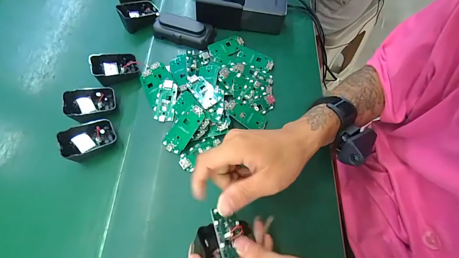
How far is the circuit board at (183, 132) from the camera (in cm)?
35.2
